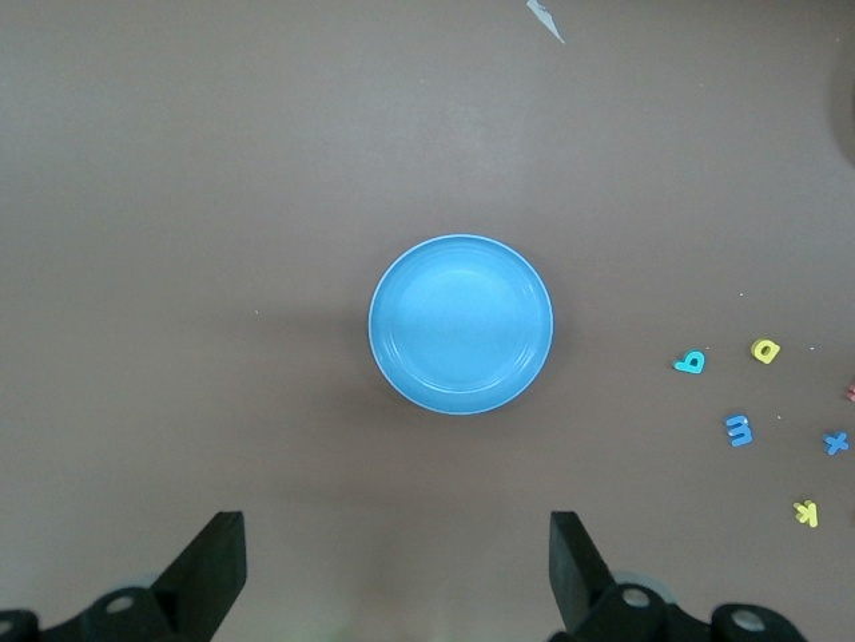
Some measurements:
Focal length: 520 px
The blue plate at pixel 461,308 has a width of 196 millimeters.
